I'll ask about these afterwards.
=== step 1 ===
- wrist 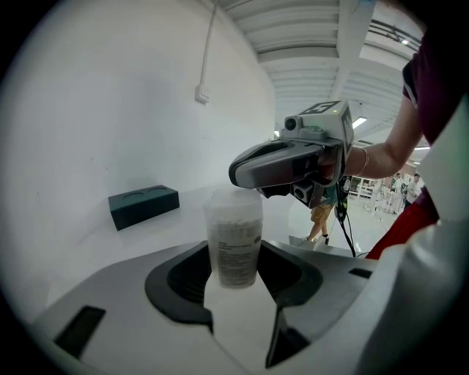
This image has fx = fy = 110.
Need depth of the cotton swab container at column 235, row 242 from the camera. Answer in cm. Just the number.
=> 7
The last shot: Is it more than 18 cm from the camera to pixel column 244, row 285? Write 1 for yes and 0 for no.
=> 0
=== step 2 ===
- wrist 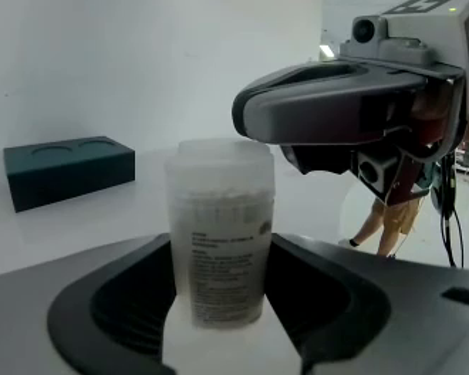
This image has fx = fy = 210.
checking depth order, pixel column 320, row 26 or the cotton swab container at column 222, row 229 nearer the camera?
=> cotton swab container at column 222, row 229
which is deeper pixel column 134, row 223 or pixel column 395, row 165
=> pixel column 134, row 223
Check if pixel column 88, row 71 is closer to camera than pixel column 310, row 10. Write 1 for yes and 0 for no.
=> 1
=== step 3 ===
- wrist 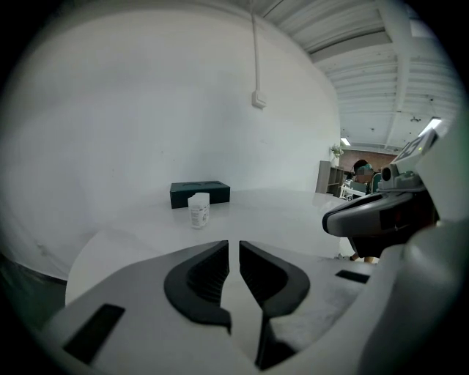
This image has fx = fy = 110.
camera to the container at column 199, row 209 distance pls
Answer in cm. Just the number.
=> 26
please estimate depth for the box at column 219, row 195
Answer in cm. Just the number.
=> 45
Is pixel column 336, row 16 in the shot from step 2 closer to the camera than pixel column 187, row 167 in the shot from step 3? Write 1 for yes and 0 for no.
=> 0
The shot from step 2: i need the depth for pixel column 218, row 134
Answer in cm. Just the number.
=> 88
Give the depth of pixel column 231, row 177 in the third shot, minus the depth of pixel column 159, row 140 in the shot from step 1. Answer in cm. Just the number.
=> 20
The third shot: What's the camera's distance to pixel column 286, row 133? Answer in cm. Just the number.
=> 75
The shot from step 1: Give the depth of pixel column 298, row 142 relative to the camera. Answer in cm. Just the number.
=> 13
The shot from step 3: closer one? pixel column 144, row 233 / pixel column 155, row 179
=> pixel column 144, row 233
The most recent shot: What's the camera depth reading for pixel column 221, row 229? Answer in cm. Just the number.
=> 28
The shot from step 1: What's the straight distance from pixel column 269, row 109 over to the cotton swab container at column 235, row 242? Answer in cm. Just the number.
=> 218
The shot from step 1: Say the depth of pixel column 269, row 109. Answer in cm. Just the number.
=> 163
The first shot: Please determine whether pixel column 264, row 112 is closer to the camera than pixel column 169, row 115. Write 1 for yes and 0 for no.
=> 0
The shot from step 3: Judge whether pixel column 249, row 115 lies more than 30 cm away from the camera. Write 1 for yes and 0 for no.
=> 1
